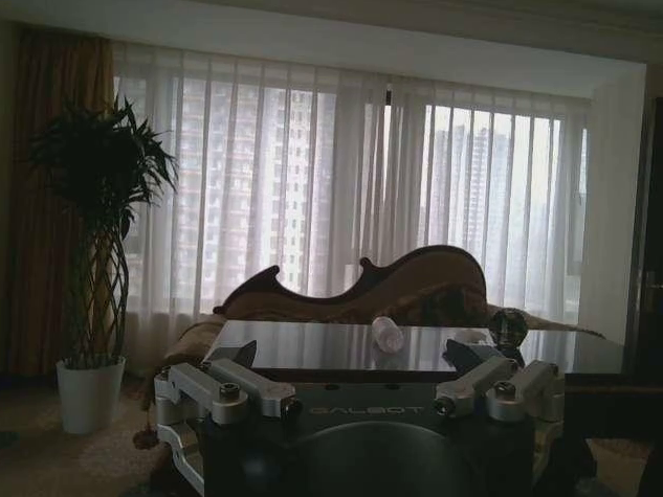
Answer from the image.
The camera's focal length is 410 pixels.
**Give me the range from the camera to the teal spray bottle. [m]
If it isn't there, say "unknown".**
unknown

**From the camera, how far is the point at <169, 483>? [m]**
Roughly 1.51 m

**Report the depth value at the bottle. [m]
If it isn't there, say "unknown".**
Roughly 0.98 m

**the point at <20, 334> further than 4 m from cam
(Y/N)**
N

